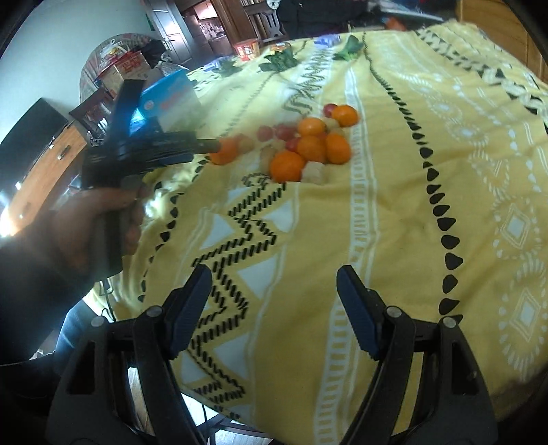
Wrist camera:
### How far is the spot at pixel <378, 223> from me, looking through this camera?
~0.178 m

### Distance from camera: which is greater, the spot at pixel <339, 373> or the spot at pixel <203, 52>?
the spot at pixel <203, 52>

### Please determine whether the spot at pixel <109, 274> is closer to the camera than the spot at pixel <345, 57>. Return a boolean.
true

